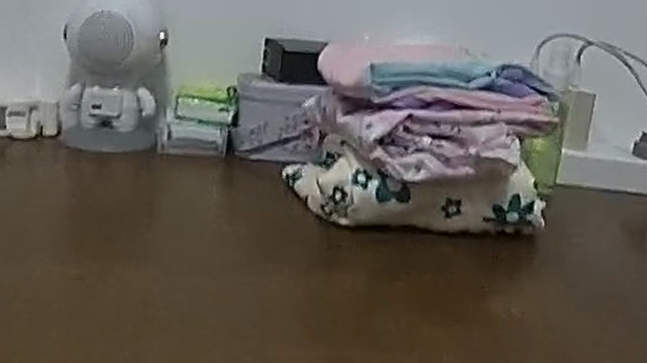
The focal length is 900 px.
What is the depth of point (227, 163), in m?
0.696
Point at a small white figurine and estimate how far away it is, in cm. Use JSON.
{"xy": [116, 36], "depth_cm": 67.5}
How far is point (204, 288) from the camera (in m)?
0.458
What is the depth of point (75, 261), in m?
0.478
